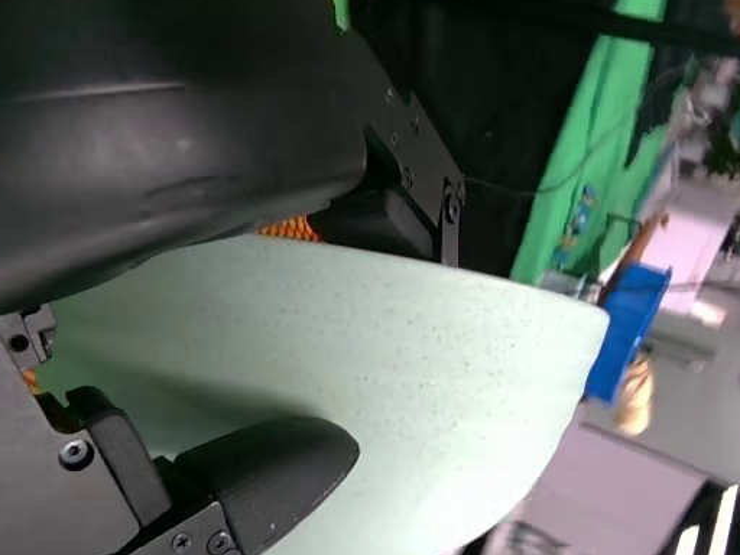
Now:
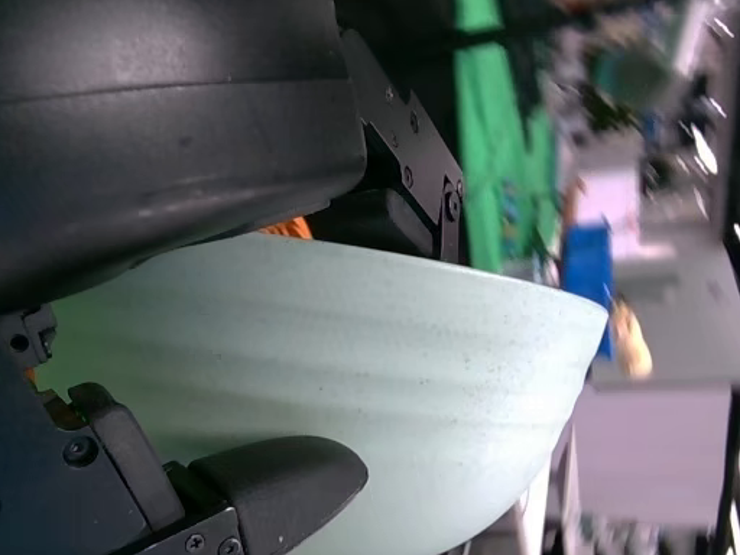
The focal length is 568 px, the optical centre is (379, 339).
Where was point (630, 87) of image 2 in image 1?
out of view
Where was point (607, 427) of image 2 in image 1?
[580, 451]
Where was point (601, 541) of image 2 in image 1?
[525, 552]
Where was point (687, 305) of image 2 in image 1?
[709, 383]
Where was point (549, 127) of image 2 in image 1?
[661, 149]
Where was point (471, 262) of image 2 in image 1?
[517, 256]
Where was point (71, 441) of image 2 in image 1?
on the gripper
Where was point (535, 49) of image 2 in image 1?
[687, 64]
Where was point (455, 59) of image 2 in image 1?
[596, 43]
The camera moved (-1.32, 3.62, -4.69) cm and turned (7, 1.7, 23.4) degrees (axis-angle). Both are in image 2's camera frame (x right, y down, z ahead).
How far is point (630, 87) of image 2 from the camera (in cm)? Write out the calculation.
Match in image 1: out of view, so can't triangulate
Estimated depth ≈ 127.8 cm
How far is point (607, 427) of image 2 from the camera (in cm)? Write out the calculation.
Match in image 1: (580, 451)
Lens distortion: small
With the camera's turn undone = (580, 451) rotated by (-7, -1.7, -23.4) degrees = (608, 433)
Disparity in y = 433 - 427 = 6 px, too small to triangulate
Estimated depth ≈ 412.3 cm
